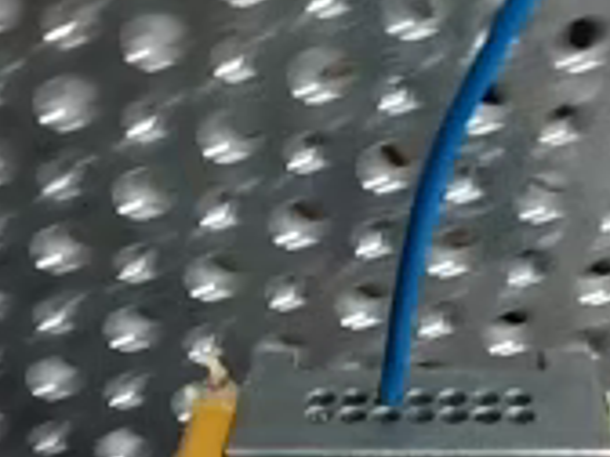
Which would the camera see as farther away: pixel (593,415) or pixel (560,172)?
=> Pixel (560,172).
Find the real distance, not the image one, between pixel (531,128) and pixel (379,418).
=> 3.5 inches.
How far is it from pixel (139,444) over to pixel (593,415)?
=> 5.1 inches.
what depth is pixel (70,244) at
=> 8.2 inches.
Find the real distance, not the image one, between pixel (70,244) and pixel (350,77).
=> 2.4 inches.
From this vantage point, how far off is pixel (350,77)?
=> 7.4 inches.
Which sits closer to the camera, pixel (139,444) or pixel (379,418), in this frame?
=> Pixel (379,418).
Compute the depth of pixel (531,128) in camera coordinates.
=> 7.4 inches.
